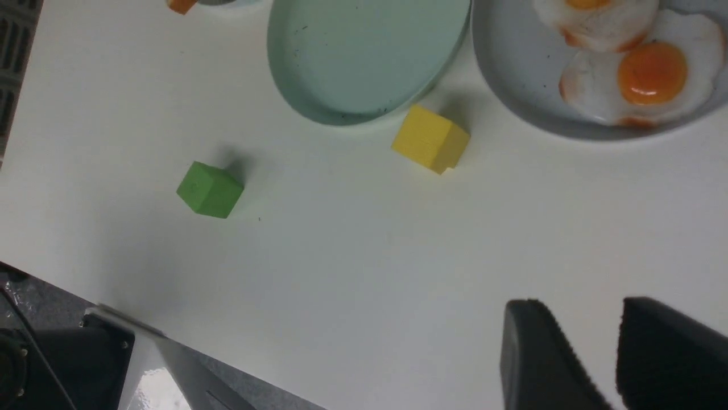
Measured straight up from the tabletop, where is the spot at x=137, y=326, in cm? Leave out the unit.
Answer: 0.0
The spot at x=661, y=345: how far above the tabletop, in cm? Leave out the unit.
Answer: 22.4
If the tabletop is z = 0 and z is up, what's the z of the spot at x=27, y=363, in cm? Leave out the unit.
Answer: 9.2
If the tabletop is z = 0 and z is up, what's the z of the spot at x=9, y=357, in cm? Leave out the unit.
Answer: 10.8
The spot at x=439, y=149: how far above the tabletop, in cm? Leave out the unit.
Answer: 3.4
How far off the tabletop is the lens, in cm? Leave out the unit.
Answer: 34.0
